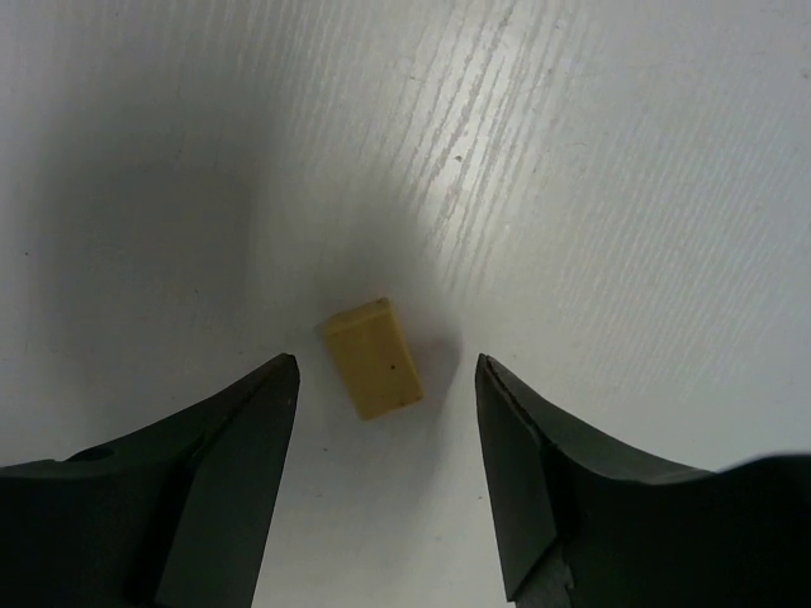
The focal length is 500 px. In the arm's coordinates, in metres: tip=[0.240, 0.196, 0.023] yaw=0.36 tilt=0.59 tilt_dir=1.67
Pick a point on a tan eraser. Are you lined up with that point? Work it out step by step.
Tan eraser: at (364, 338)
Going straight down, the gripper lands at: (384, 366)
Gap right in the image ≈ -0.006 m
Gap up in the image ≈ 0.010 m
Image right, in the arm's axes = (cos(yaw), sin(yaw)) = (cos(0.36), sin(0.36)) = (0.936, 0.352)
Image up, in the arm's axes = (-sin(yaw), cos(yaw)) = (-0.352, 0.936)
Move = gap right × image right + gap up × image up = -0.006 × (0.936, 0.352) + 0.010 × (-0.352, 0.936) = (-0.009, 0.007) m
Goal = tip + move = (0.240, 0.196) + (-0.009, 0.007) = (0.231, 0.203) m
Length of the move = √((-0.009)² + 0.007²) = 0.011 m
Lined up (within 0.02 m)? 0.011 < 0.02, so yes
